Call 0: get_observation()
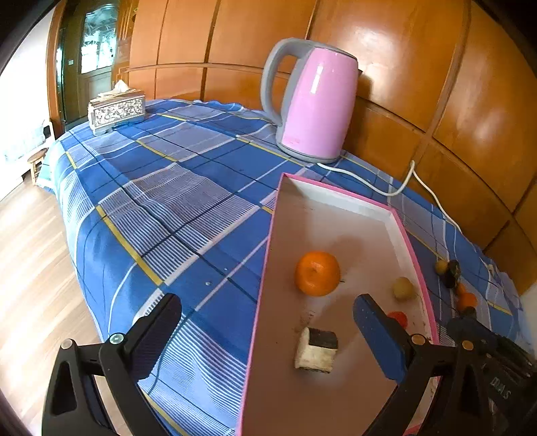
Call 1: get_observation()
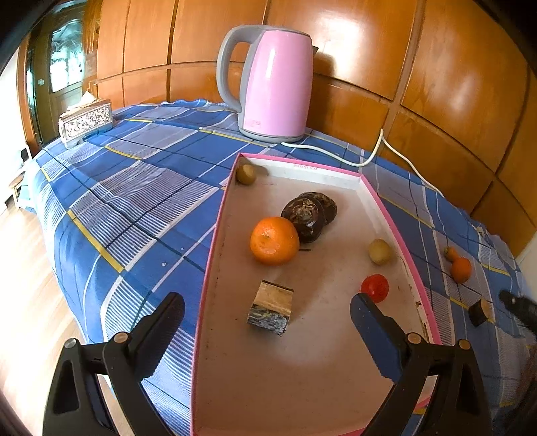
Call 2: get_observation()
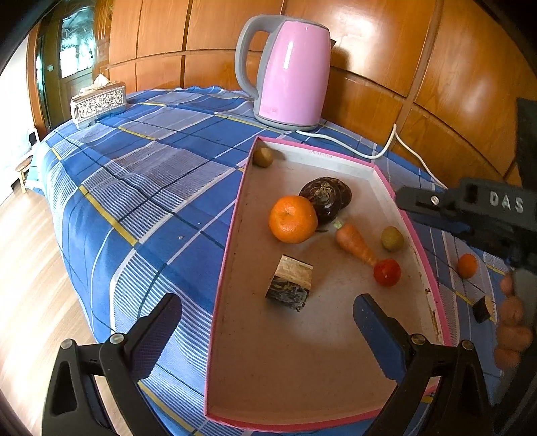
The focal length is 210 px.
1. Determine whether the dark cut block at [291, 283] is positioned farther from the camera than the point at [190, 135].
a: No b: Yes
a
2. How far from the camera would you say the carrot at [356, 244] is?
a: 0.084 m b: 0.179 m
b
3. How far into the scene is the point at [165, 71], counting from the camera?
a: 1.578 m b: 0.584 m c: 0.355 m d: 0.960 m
b
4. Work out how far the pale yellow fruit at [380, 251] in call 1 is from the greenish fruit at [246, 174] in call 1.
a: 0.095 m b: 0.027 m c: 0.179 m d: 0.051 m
c
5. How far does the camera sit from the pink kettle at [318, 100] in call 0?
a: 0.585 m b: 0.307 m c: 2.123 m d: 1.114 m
b
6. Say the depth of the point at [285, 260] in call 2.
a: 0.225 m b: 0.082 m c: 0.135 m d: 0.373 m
c
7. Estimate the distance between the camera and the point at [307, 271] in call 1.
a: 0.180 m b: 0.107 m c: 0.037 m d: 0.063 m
a
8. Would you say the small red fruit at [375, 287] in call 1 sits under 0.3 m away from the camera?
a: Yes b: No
a
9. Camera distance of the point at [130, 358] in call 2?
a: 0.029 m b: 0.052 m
b
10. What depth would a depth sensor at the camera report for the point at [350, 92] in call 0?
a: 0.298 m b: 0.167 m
a
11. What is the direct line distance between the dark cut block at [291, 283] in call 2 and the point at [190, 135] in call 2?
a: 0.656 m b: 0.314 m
b
